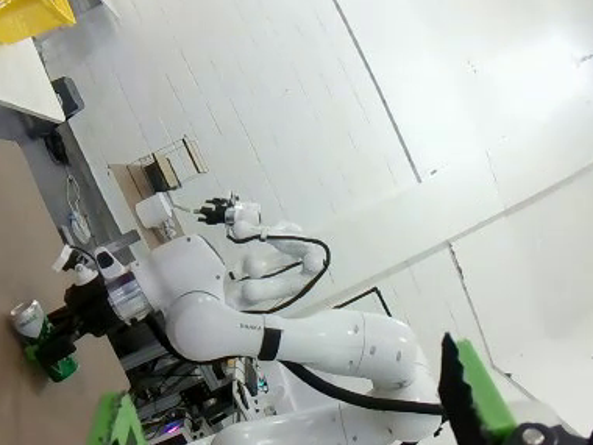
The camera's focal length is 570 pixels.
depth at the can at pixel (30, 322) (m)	0.78
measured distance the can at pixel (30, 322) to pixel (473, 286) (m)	4.32
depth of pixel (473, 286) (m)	4.64
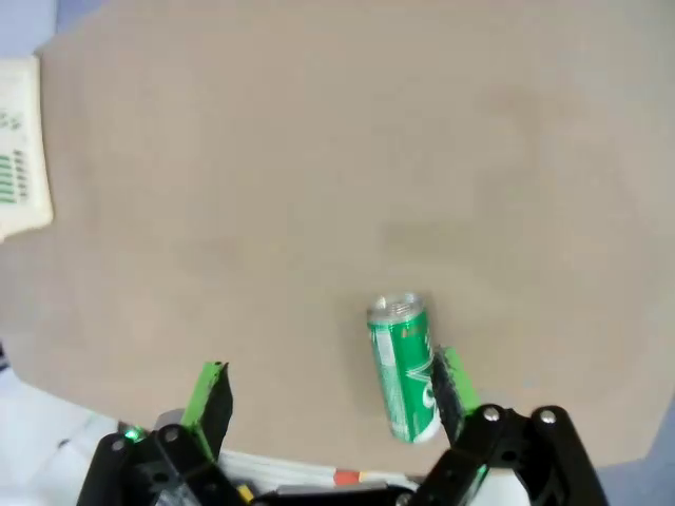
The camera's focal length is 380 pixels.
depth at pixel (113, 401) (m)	0.51
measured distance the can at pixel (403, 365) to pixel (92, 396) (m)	0.55
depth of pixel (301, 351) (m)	0.39
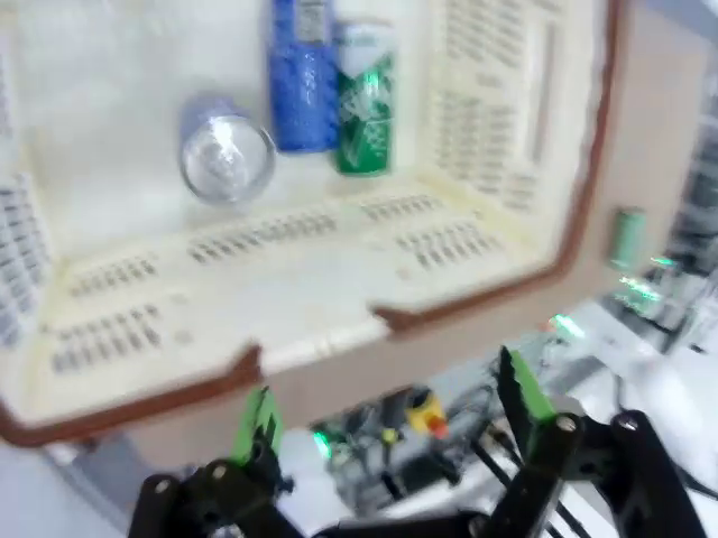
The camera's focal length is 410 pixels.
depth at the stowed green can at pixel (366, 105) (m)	0.31
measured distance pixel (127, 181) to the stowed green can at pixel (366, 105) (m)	0.21
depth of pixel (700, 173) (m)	1.90
